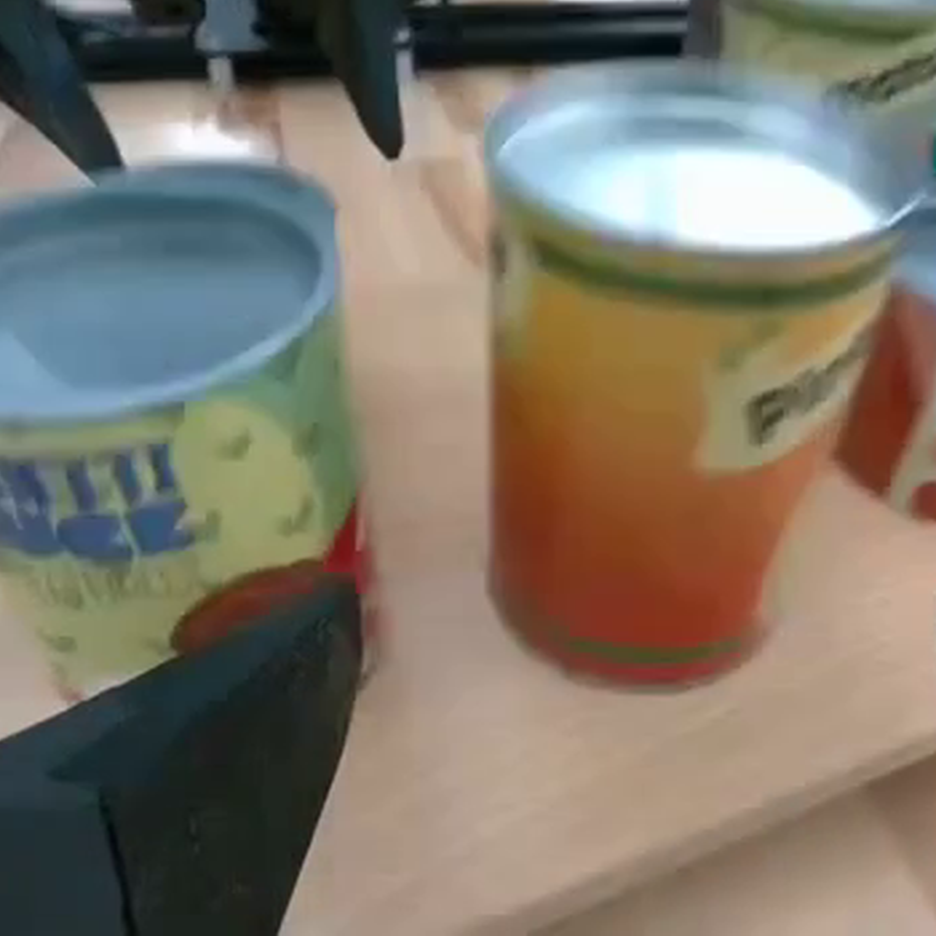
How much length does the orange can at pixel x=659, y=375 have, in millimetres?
115

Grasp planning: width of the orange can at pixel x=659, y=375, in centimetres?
5.7

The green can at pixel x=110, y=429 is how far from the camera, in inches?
4.1

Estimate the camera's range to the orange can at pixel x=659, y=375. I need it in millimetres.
122

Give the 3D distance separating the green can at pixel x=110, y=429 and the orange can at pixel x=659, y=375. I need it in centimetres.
7.0

